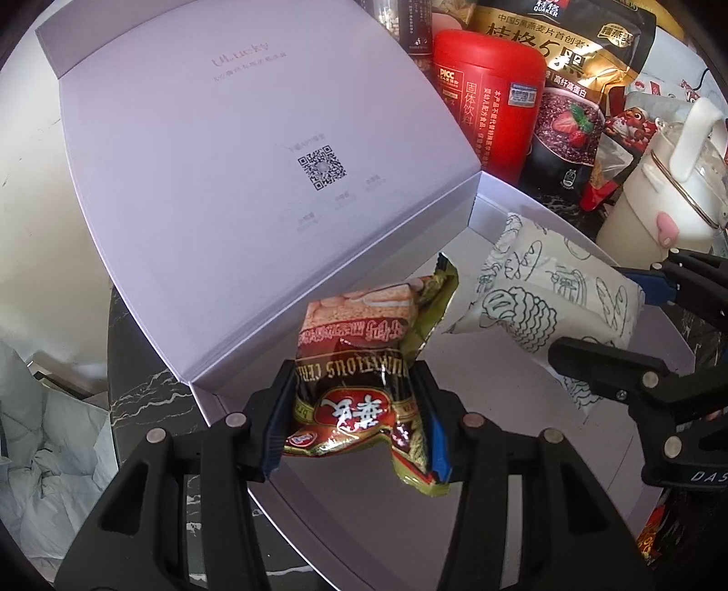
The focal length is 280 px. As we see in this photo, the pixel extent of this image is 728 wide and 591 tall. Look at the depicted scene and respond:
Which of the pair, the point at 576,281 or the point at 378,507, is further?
the point at 378,507

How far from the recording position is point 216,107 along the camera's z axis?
104 millimetres

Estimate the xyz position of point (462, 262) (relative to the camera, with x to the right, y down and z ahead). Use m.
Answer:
(0.079, -0.021, 0.195)

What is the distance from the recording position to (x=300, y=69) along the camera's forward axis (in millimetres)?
118

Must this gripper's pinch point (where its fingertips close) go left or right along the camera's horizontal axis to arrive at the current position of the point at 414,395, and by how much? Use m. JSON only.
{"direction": "right", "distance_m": 0.021}

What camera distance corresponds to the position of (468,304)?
17.6 centimetres

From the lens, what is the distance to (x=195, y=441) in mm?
66

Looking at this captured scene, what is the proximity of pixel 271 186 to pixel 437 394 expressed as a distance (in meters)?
0.110

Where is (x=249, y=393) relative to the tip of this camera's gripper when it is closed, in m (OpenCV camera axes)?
(-0.060, 0.023, 0.013)

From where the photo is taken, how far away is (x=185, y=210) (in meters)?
0.103

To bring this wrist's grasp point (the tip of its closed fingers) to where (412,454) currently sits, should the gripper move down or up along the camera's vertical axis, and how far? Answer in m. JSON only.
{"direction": "down", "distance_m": 0.018}

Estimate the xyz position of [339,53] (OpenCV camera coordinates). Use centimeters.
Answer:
(-1.0, -14.6, 12.6)

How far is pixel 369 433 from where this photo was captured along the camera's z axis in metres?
0.083

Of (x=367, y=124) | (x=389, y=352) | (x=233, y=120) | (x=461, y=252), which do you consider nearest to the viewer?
(x=389, y=352)

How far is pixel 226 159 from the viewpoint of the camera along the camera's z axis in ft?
0.355

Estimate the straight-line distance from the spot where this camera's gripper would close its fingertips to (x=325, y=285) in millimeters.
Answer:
40

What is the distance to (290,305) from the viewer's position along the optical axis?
12.3 cm

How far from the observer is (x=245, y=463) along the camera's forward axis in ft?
0.205

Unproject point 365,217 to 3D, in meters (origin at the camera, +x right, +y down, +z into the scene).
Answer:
(0.005, -0.036, 0.135)

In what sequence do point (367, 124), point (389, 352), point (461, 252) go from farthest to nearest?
point (461, 252) > point (367, 124) > point (389, 352)

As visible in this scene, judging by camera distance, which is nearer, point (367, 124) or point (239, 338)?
point (239, 338)

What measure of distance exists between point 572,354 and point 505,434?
45 mm

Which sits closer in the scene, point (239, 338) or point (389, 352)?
point (389, 352)

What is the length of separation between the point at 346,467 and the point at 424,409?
75 mm

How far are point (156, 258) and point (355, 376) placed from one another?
96 millimetres

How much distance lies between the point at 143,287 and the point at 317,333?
0.081 meters

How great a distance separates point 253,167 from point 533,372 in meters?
0.194
